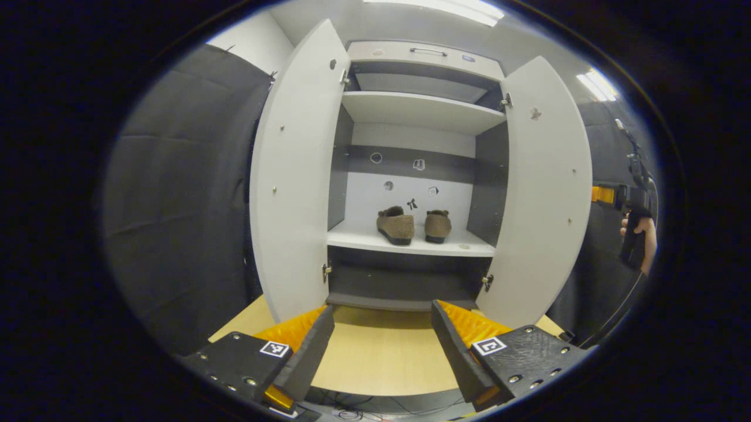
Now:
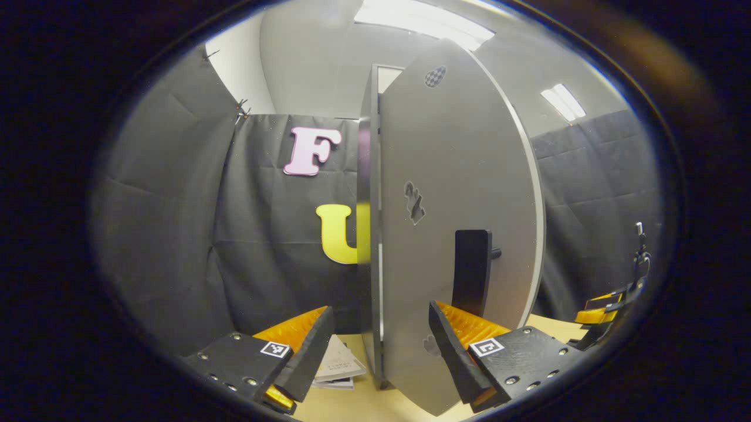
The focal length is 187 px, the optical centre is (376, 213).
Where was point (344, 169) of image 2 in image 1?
hidden
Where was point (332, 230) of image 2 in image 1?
hidden
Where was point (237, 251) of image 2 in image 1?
hidden
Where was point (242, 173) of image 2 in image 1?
hidden
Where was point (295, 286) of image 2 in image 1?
hidden
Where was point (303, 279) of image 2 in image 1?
hidden
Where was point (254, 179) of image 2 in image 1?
hidden
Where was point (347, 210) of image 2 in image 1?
hidden
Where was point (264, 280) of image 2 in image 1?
hidden
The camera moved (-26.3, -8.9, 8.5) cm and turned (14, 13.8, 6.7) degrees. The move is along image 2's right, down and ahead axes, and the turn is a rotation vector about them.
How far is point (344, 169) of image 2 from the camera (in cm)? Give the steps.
In image 1: hidden, so can't triangulate
Depth by eye ≈ 94.9 cm
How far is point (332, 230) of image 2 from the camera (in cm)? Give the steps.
In image 1: hidden, so can't triangulate
Depth by eye ≈ 86.4 cm
